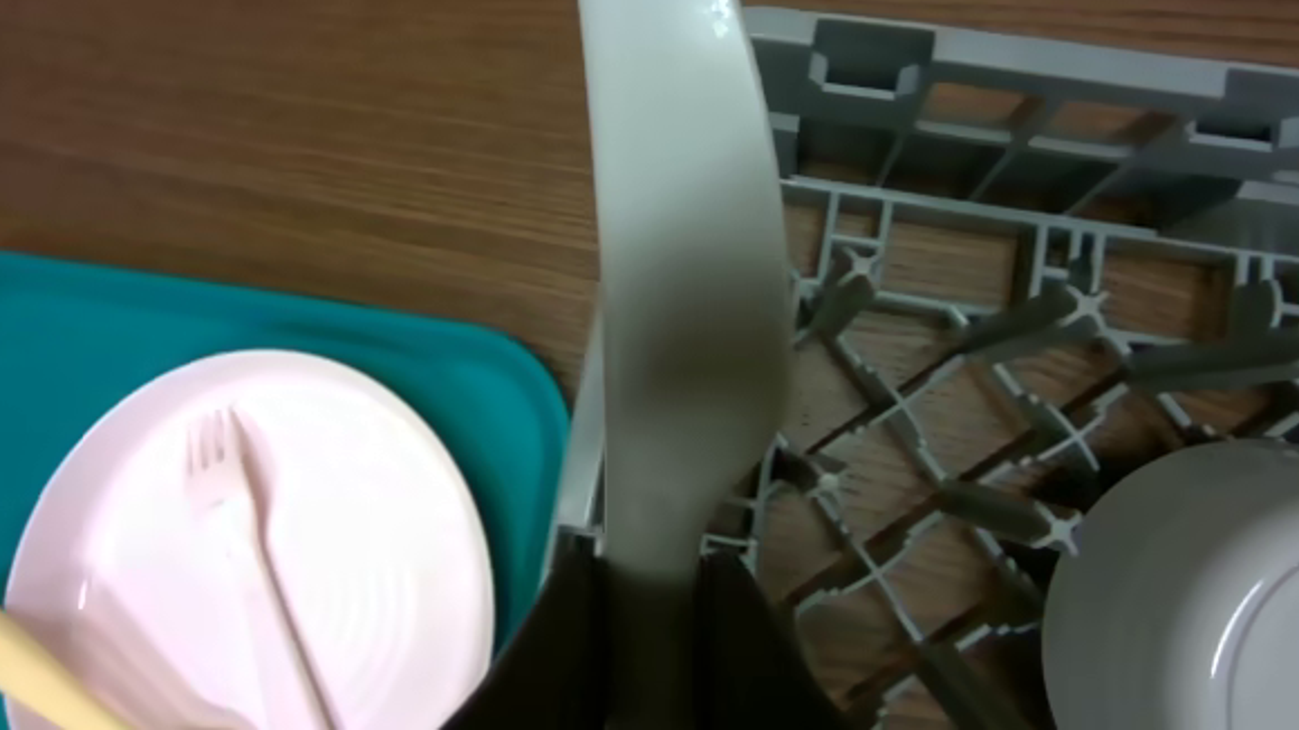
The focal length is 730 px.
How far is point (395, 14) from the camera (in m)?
0.315
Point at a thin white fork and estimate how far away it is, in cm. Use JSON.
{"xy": [216, 482], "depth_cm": 28.2}
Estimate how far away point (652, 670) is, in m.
0.095
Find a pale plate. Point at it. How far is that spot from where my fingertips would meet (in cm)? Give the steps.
Where the fingertips would meet: pixel (648, 591), depth: about 9.5 cm
Pale plate: pixel (122, 594), depth: about 27.5 cm
Ahead = object depth - fingertip depth = 27.5 - 9.5 = 18.0 cm
Right of the fingertips: about -20.2 cm
Down from the fingertips: about 6.9 cm
Total distance = sqrt(ahead^2 + right^2 + down^2) = sqrt(18.0^2 + (-20.2)^2 + 6.9^2) = 27.9 cm
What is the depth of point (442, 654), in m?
0.261
